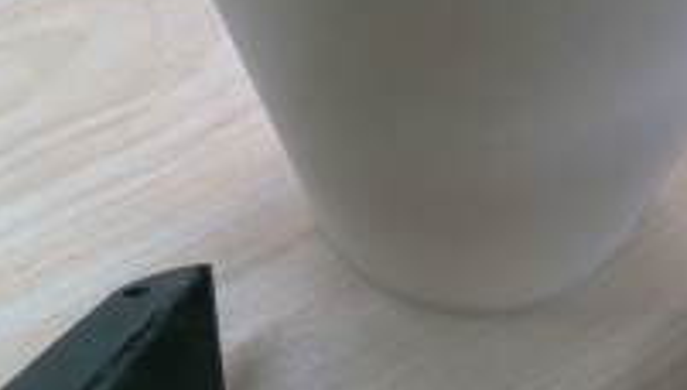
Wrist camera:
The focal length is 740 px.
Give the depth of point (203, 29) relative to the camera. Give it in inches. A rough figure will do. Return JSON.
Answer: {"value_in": 6}
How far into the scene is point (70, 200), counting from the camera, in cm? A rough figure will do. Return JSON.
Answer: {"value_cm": 13}
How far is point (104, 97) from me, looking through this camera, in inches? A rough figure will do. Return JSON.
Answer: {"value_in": 6}
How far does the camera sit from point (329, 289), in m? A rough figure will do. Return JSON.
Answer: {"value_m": 0.12}
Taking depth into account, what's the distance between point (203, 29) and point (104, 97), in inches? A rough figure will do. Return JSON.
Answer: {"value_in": 1}
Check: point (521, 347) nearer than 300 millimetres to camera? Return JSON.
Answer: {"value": true}
